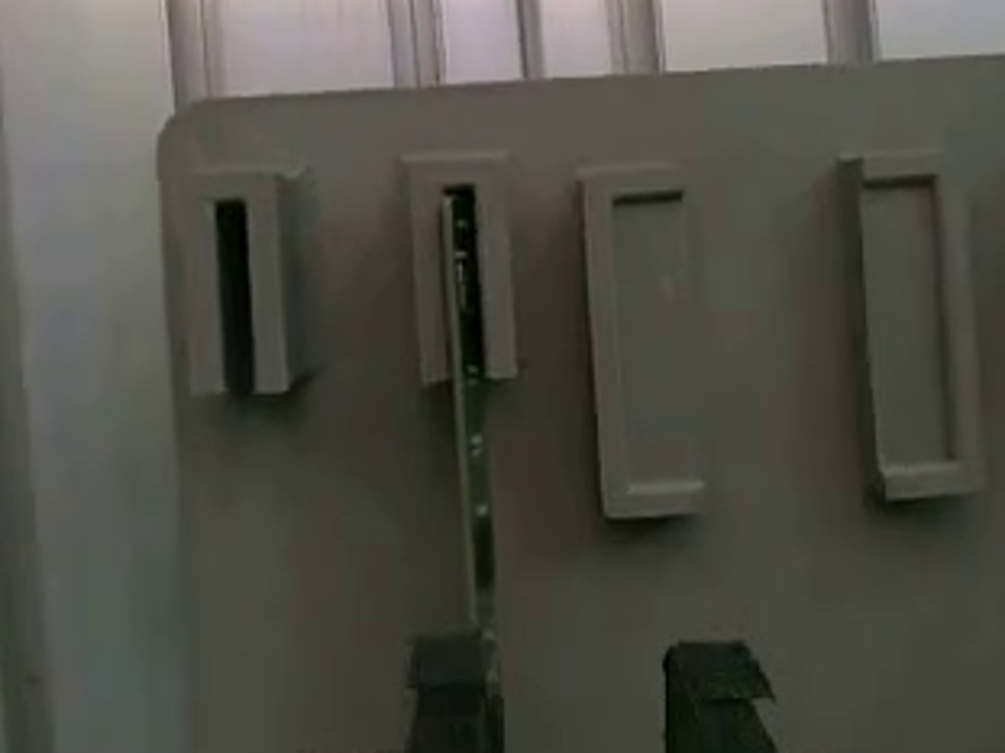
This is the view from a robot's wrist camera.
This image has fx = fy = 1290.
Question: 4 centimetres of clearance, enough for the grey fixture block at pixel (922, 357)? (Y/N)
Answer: Y

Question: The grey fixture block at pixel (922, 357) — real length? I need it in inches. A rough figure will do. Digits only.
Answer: 2

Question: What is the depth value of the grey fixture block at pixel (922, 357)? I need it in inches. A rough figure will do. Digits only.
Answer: 9

